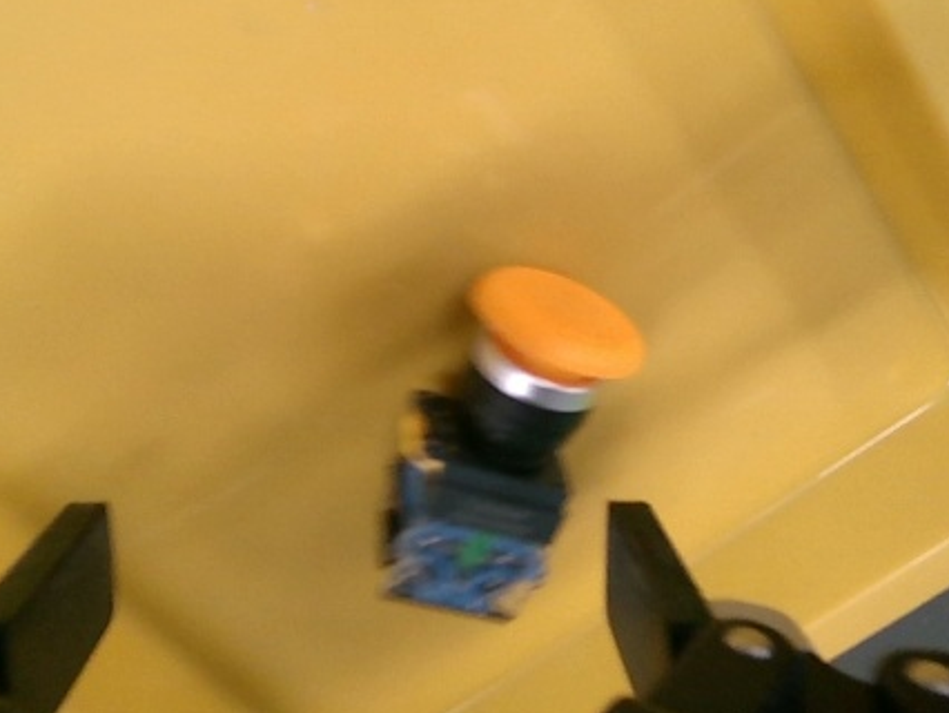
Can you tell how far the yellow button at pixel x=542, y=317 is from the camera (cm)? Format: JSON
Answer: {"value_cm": 17.8}
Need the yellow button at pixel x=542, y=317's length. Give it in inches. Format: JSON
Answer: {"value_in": 1.5}
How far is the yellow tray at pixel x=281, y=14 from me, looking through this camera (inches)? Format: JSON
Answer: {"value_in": 7.1}
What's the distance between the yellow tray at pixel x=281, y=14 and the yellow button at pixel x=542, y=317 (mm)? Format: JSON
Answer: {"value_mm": 83}
